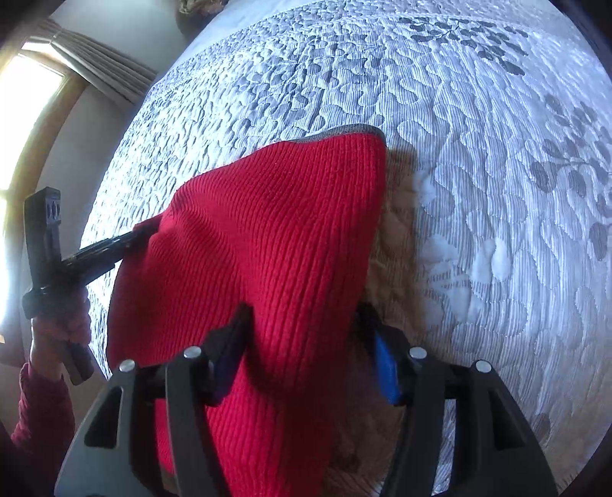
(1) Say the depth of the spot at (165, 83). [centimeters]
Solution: 43.9 centimeters
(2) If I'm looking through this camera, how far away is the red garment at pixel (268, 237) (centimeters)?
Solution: 10.9 centimeters
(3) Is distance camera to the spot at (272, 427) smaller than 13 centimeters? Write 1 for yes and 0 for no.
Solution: 1
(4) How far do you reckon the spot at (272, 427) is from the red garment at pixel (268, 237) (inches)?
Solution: 3.5 inches
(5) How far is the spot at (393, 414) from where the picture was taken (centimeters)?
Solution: 9.7 centimeters
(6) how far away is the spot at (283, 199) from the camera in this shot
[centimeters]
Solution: 11.9 centimeters
